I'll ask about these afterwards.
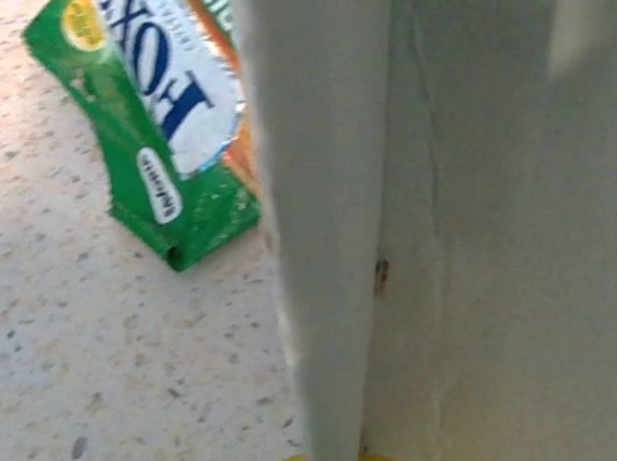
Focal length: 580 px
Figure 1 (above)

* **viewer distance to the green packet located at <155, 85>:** 17 cm
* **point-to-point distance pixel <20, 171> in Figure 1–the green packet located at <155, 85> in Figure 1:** 6 cm
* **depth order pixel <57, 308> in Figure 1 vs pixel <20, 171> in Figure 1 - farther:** Pixel <20, 171> in Figure 1
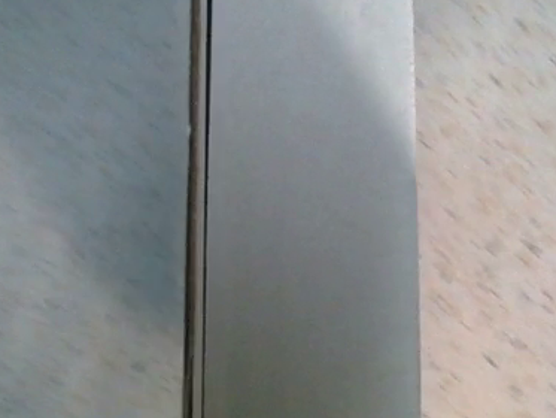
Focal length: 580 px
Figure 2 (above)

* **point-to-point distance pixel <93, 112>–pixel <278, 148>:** 26 cm
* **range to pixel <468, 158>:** 23 cm
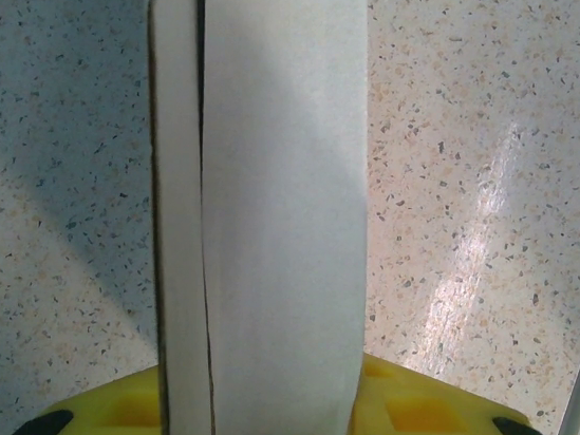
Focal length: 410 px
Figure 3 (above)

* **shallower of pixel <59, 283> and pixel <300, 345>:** Pixel <300, 345>
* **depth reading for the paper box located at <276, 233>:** 7 cm
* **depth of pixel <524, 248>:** 20 cm
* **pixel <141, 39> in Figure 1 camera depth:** 17 cm
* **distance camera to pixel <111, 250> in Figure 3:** 20 cm
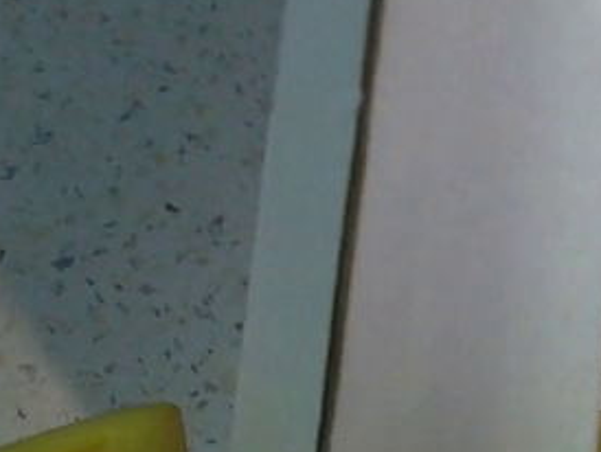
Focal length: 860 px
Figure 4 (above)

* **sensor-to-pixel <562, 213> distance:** 7 cm
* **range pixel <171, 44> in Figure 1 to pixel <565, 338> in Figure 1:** 13 cm
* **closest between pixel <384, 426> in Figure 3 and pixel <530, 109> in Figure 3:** Pixel <384, 426> in Figure 3
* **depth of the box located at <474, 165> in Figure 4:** 7 cm
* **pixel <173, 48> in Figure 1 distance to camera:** 17 cm
